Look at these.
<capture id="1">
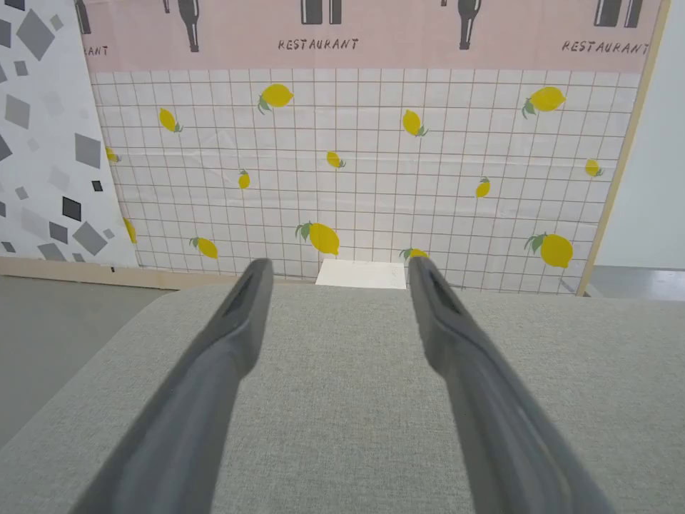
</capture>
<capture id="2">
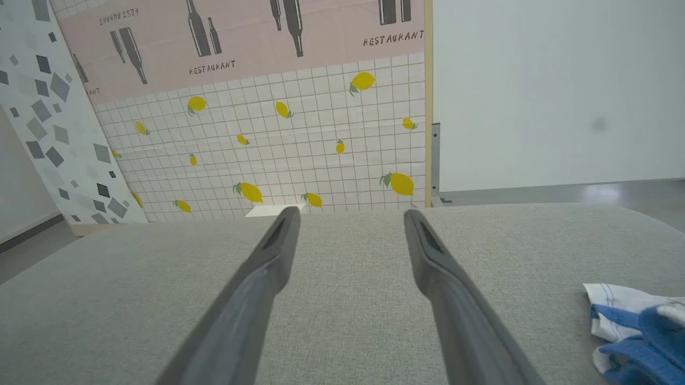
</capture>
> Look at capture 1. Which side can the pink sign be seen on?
left
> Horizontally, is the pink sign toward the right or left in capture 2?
left
